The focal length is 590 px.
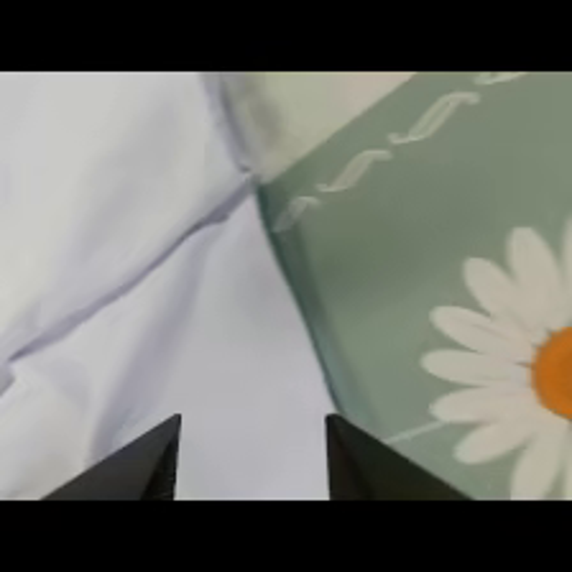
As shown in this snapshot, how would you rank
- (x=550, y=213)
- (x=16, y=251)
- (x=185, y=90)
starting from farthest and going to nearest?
(x=16, y=251) > (x=185, y=90) > (x=550, y=213)

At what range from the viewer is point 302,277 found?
0.28m

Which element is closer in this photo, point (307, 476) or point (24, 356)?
point (307, 476)

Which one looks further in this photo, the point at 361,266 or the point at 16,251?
the point at 16,251

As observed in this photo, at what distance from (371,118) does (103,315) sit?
8.37 inches

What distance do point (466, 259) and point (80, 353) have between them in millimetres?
266

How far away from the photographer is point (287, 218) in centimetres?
28.0

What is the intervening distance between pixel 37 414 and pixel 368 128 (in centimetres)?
33.0

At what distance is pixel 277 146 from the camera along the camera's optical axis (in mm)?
275

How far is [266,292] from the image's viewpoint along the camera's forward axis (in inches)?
11.70

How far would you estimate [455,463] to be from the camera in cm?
25.7

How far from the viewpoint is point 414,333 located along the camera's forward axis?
0.834 feet

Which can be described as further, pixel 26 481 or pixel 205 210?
pixel 26 481

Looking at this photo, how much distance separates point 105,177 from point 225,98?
100mm

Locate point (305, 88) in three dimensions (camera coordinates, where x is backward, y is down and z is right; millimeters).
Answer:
(-260, -102, 25)

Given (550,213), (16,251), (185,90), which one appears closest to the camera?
(550,213)

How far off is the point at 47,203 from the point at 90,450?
174 mm

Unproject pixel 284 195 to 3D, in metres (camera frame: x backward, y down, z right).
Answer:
(-0.278, -0.058, 0.017)

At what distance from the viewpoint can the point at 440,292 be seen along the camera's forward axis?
9.59 inches

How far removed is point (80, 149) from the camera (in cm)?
35.7

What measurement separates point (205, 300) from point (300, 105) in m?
0.12

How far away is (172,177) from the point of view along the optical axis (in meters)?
0.32

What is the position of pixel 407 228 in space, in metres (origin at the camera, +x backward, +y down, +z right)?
(-0.246, -0.038, 0.067)
